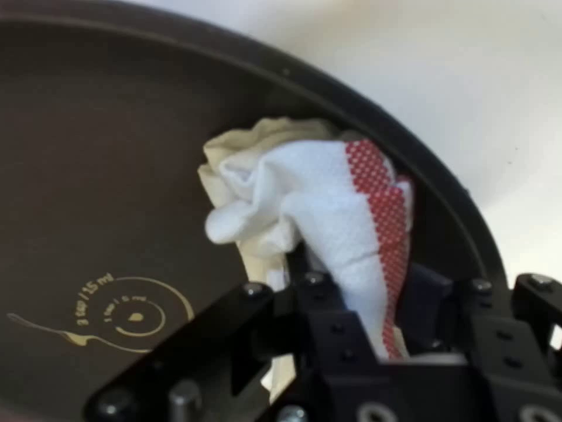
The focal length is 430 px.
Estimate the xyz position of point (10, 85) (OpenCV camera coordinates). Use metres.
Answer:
(-0.095, -0.044, 0.146)

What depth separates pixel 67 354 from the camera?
0.748 feet

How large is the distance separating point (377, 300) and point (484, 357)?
0.137ft

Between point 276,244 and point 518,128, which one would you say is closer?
point 276,244

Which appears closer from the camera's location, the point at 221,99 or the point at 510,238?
the point at 221,99

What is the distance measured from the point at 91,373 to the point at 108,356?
0.066 ft

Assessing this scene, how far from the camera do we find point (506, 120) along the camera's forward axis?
177 mm

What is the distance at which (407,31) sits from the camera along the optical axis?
15.5 cm

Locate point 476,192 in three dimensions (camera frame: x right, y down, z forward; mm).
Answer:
(87, -8, 196)

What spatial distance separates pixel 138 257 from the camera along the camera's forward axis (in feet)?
0.634

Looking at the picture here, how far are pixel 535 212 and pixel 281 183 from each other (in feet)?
0.445

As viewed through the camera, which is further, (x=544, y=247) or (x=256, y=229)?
(x=544, y=247)

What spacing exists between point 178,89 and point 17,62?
2.14 inches

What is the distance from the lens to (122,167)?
0.549ft

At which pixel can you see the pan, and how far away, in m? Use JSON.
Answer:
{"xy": [76, 164], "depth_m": 0.165}

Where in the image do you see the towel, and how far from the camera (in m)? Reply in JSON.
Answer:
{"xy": [318, 188], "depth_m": 0.132}

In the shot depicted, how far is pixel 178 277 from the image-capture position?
7.93 inches

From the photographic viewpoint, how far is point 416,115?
0.565ft

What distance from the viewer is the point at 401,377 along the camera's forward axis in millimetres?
92
